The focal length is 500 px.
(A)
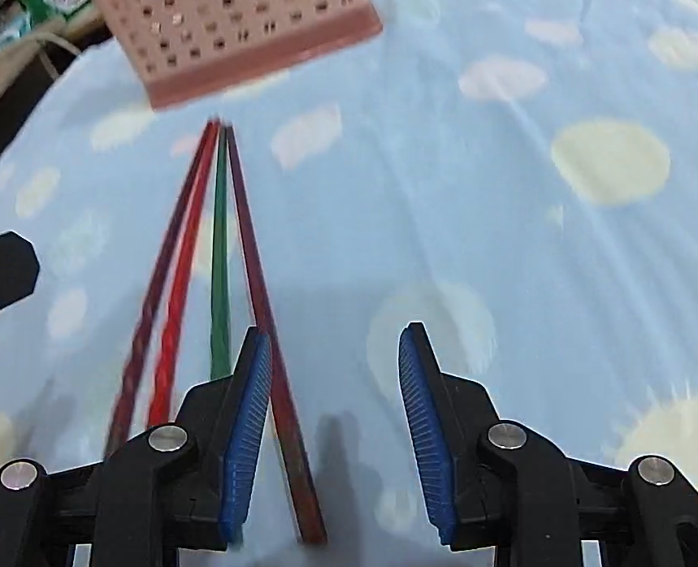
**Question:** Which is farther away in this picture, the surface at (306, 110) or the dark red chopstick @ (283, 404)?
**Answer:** the surface at (306, 110)

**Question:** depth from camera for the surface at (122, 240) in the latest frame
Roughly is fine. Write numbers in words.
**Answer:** twenty-six centimetres

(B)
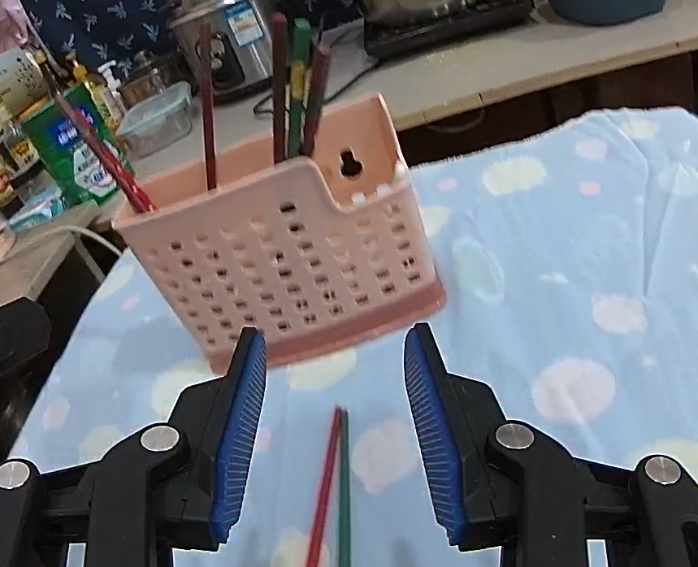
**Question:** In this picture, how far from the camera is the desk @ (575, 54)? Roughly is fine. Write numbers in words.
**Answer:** fifty-five centimetres

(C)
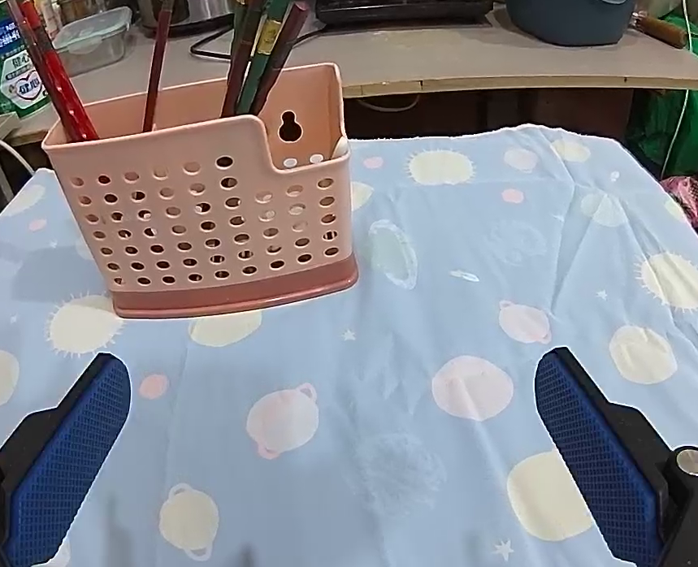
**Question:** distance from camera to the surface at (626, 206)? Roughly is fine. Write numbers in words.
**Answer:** forty centimetres

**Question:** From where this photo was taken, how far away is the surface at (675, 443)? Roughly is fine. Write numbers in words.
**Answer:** twenty-four centimetres

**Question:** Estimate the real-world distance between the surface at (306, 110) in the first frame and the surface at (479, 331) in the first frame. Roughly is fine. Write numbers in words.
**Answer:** eighteen centimetres

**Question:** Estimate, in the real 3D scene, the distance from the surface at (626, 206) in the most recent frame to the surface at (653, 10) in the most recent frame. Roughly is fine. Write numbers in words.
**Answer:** eighty-three centimetres

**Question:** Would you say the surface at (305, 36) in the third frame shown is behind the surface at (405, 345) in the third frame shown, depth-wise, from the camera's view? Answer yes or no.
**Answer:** yes

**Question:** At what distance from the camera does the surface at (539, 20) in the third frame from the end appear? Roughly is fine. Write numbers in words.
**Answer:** twenty-eight centimetres

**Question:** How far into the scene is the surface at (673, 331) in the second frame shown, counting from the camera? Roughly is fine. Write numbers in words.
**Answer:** twenty-six centimetres

